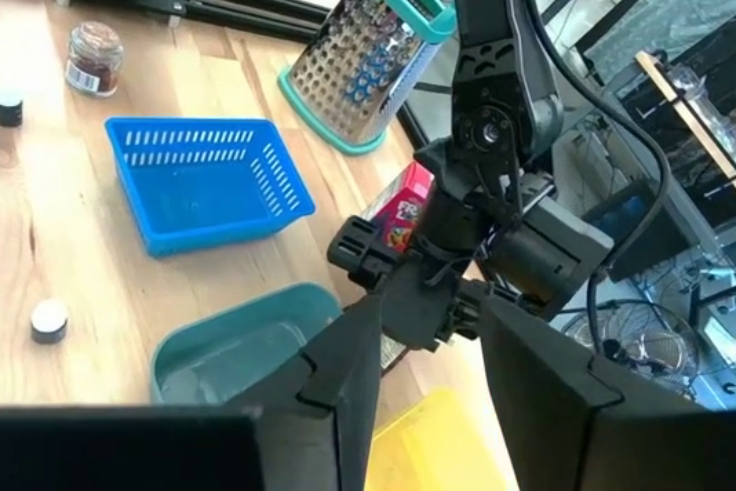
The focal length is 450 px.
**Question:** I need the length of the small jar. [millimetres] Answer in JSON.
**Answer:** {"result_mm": 61}

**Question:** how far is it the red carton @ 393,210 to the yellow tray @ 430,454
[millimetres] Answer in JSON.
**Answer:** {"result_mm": 239}

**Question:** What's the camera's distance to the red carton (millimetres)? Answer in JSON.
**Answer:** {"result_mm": 438}

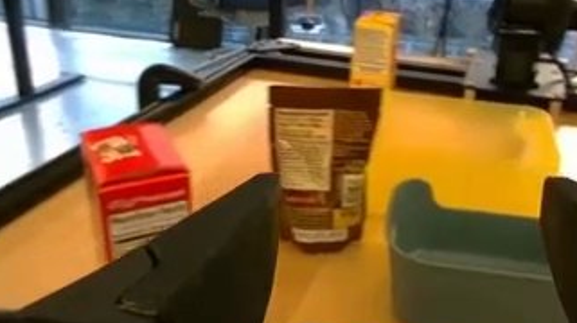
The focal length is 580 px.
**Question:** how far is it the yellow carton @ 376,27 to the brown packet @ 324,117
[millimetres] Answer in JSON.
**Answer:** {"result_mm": 219}

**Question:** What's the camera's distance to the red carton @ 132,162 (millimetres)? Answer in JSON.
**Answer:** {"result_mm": 281}

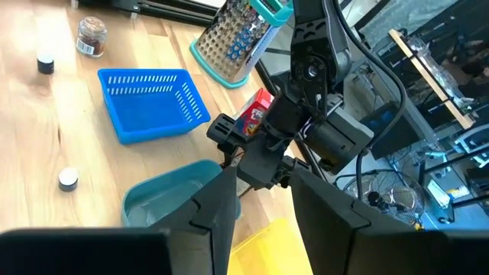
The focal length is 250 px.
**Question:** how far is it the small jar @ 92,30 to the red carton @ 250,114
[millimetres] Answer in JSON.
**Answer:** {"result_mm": 288}

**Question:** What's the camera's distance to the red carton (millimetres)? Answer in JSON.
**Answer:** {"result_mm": 448}

